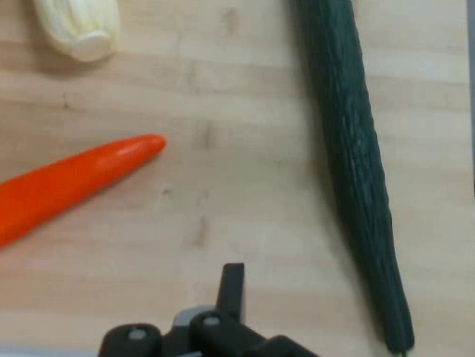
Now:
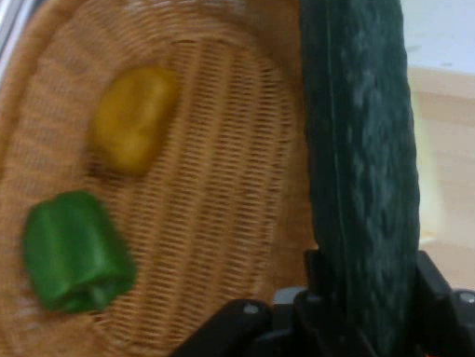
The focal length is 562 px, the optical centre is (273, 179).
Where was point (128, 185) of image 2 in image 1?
out of view
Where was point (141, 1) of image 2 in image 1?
out of view
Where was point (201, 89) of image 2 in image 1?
out of view
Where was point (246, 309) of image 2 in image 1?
out of view
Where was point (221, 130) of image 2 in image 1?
out of view
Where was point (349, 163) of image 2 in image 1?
out of view
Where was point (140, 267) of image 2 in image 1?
out of view
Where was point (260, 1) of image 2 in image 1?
out of view
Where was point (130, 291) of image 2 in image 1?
out of view
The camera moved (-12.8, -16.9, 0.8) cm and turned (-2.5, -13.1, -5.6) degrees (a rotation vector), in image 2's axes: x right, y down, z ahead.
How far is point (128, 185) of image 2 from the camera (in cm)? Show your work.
In image 1: out of view, so can't triangulate
Depth by eye ≈ 47.3 cm
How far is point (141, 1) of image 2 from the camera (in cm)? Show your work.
In image 1: out of view, so can't triangulate
Depth by eye ≈ 49.1 cm
